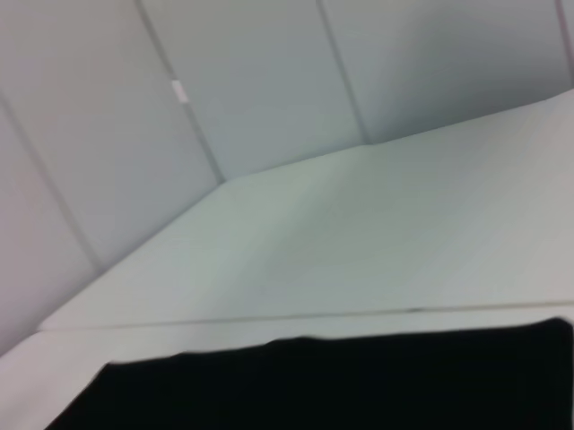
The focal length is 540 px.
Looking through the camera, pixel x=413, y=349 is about 0.456 metres away.
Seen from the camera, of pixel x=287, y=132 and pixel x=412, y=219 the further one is pixel x=287, y=132.
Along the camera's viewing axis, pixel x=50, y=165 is 1.017 metres out.
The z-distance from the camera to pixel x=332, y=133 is 1.153 metres.
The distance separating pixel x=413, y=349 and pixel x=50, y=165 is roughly 0.812 metres.
